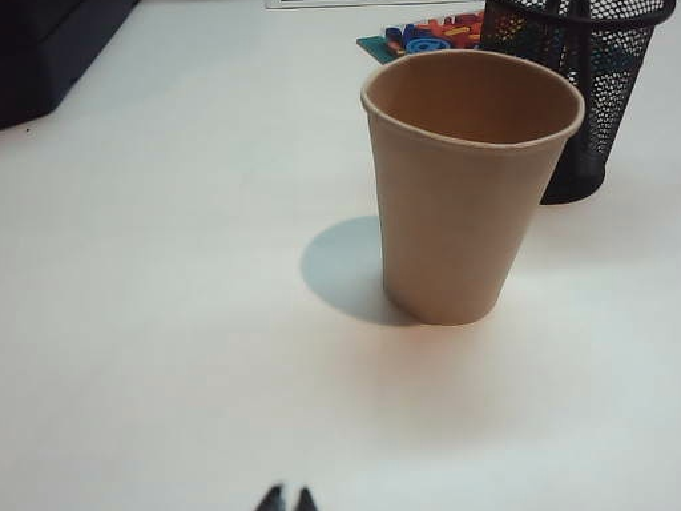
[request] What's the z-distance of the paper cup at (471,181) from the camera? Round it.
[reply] 0.20 metres.
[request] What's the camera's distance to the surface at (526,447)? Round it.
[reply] 0.21 metres.
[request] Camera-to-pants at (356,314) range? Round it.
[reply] This photo doesn't show any pants.
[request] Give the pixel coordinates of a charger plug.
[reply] No charger plug in view, so I can't say.
